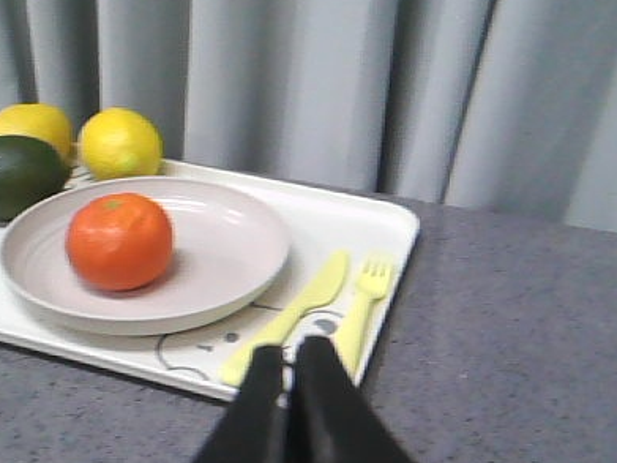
Could you estimate how far the surface at <168, 236> is from the camera in centimeters? Use a full sentence. Answer: Looking through the camera, the surface at <168, 236> is about 51.6 cm away.
Could you estimate how far the surface at <276, 223> is from the camera in centimeters? Use a full sentence. Answer: Looking through the camera, the surface at <276, 223> is about 58.6 cm away.
Could you estimate how far the surface at <562, 315> is from the camera in centimeters? Use a full sentence. Answer: Looking through the camera, the surface at <562, 315> is about 55.1 cm away.
Could you estimate how far the surface at <322, 57> is from the camera in centimeters? Use a full sentence. Answer: Looking through the camera, the surface at <322, 57> is about 66.4 cm away.
Could you estimate how far the surface at <316, 288> is from the camera in centimeters? Use a full sentence. Answer: Looking through the camera, the surface at <316, 288> is about 54.3 cm away.
